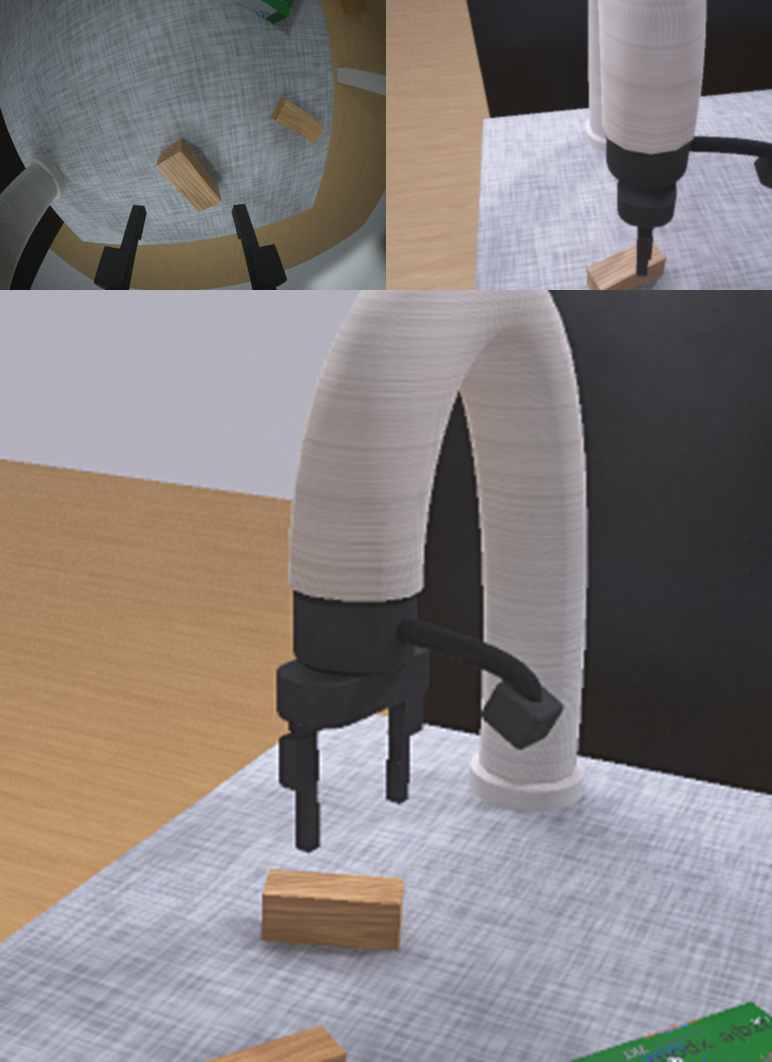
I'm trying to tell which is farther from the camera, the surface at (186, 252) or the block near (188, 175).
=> surface at (186, 252)
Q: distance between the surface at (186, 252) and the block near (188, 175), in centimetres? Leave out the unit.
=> 226.3
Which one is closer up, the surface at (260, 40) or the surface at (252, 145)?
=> surface at (260, 40)
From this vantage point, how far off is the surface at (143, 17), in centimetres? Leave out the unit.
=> 12.5
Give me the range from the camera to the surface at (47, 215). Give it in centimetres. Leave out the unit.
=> 33.6
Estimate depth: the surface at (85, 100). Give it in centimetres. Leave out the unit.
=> 16.1
